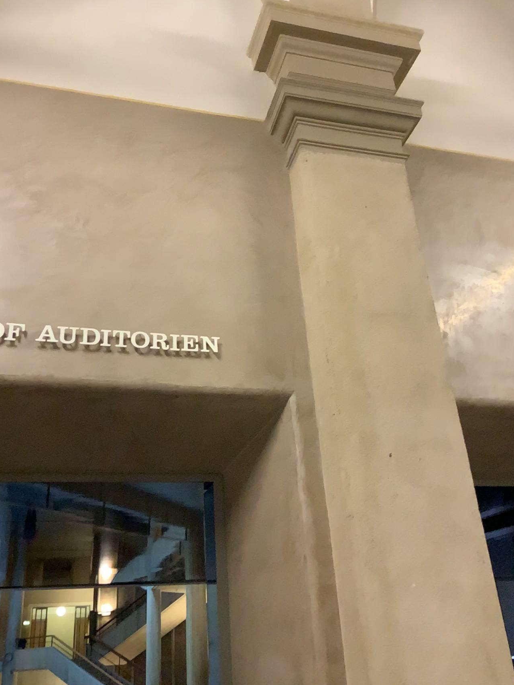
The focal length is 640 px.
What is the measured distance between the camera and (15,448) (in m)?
2.61

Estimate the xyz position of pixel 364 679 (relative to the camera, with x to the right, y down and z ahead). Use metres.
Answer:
(0.35, 1.08, 2.07)

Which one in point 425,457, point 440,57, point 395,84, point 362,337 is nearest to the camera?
point 425,457

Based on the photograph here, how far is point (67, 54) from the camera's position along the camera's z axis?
10.2 feet

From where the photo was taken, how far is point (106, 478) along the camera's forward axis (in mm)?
2902

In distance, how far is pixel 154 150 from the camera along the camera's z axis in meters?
2.99

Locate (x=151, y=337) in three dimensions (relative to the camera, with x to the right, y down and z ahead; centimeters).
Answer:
(-42, -2, 256)

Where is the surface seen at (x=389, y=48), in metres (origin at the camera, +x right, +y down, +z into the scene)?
(0.69, -1.54, 3.36)

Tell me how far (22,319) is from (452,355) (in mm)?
1908

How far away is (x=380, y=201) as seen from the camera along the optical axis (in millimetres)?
2986

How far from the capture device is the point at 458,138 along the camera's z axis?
364 cm

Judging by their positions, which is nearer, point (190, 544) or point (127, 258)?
point (127, 258)

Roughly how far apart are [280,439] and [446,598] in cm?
84

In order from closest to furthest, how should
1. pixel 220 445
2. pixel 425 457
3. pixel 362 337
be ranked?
pixel 425 457 → pixel 362 337 → pixel 220 445

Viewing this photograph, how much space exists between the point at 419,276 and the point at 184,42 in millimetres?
1775

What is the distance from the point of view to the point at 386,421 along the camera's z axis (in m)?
2.47

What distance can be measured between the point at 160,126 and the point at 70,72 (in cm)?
51

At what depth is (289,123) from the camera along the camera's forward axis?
10.1ft

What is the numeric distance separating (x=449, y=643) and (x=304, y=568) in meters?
0.53

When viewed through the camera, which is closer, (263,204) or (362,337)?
(362,337)

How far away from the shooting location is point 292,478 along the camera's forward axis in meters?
2.50

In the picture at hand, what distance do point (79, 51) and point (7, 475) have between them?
6.76 ft
